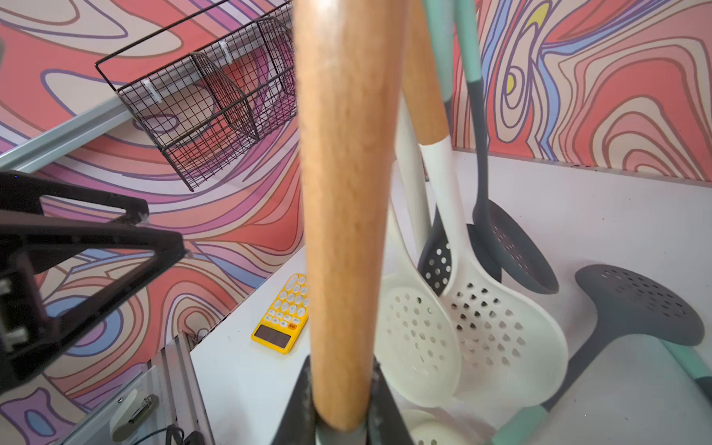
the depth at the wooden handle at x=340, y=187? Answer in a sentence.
The depth is 4.5 cm.

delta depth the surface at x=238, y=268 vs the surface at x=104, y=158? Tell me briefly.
Around 20.3 cm deeper.

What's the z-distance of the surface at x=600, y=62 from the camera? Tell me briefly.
About 43.9 cm.

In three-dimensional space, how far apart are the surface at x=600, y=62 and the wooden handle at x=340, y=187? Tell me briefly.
59.7 cm or so.

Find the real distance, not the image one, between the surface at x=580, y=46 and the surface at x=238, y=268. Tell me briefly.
Just about 72.9 cm.

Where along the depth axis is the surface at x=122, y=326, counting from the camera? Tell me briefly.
Roughly 44.7 cm from the viewpoint.

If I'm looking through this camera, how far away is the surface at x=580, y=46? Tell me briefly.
44.2 cm, roughly.

